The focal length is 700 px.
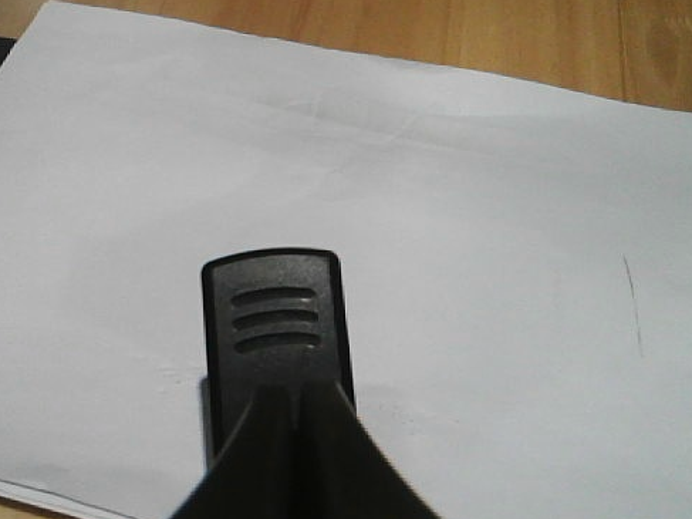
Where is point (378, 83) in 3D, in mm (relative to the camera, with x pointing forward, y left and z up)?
(298, -14, 74)

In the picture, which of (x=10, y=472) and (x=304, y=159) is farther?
(x=304, y=159)

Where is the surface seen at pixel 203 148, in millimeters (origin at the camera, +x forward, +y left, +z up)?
(275, 56, 44)

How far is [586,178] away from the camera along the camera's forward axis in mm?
275

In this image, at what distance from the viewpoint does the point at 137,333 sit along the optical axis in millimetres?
231

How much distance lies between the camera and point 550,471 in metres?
0.21

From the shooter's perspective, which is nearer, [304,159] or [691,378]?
[691,378]

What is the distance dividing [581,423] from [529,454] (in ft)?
0.07

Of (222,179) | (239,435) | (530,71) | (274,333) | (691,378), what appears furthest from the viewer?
(530,71)

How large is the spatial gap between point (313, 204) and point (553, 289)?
89 millimetres

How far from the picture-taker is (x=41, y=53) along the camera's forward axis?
303 millimetres

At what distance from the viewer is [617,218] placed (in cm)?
26.5

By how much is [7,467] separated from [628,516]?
181mm

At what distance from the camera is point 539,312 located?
242mm

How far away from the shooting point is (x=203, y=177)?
0.27 metres

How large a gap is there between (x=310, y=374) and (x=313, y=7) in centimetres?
22.9

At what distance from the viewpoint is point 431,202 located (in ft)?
0.87

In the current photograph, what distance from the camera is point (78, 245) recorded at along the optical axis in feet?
0.82

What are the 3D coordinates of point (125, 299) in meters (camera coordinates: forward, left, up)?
(0.238, 0.075, -0.014)

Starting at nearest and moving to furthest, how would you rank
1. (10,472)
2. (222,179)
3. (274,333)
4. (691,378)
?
1. (274,333)
2. (10,472)
3. (691,378)
4. (222,179)

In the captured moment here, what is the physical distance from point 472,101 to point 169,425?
0.575 feet

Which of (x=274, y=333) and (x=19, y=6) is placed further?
(x=19, y=6)
